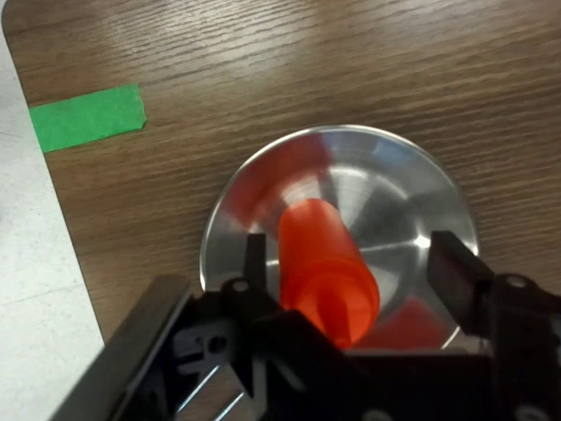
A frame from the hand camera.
Distance of pixel <205, 242> relative to the bottle seen at <318, 257>? Give it in centimetres. -> About 7.9 centimetres apart.
I want to know how far the bottle seen at <318, 257> is from the camera. Give it in centimetres. -> It's roughly 16.1 centimetres from the lens.
For this image, determine the depth of the pan seen at <399, 175>. Give it in centimetres. -> Depth: 22.4 centimetres.
Guess how far pixel <525, 144> is from the lens. Give it in centimetres. -> Looks like 23.0 centimetres.
